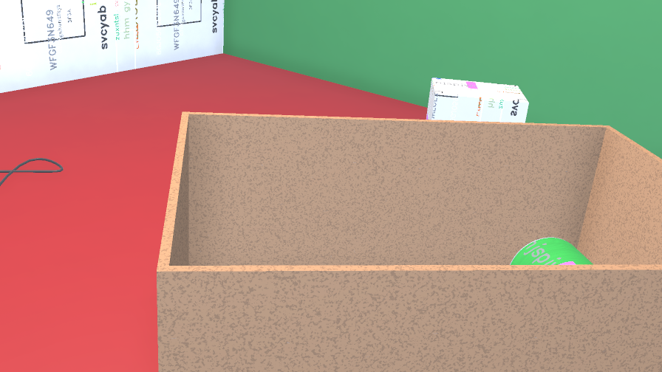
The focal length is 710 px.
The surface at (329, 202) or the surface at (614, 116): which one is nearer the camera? The closer one is the surface at (329, 202).
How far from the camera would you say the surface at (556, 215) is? The camera is 66.7 cm from the surface at (556, 215).
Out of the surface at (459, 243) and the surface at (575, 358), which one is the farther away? The surface at (459, 243) is the farther one.
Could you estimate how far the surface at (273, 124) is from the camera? 59.2 cm or so.
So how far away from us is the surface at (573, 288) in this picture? 38.7 cm, roughly.
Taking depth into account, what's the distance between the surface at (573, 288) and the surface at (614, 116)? Approximately 76.8 cm.
